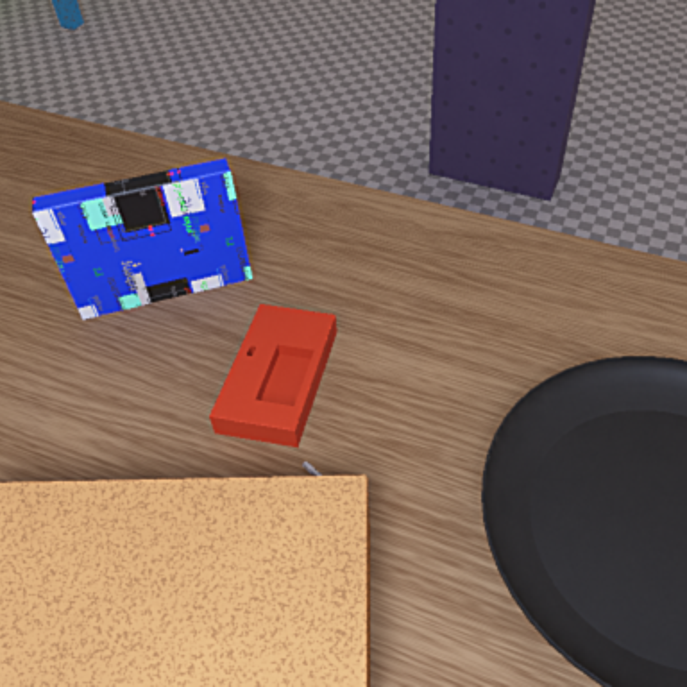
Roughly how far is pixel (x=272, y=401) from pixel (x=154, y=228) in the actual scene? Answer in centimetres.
~14.0 cm

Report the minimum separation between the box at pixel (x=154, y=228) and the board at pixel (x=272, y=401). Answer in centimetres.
~4.5 cm

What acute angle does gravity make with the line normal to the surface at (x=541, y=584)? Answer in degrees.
~17 deg

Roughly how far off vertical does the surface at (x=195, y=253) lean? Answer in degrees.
~0 deg

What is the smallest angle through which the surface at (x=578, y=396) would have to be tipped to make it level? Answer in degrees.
~24 deg

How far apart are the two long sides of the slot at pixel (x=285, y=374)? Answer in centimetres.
~2.5 cm

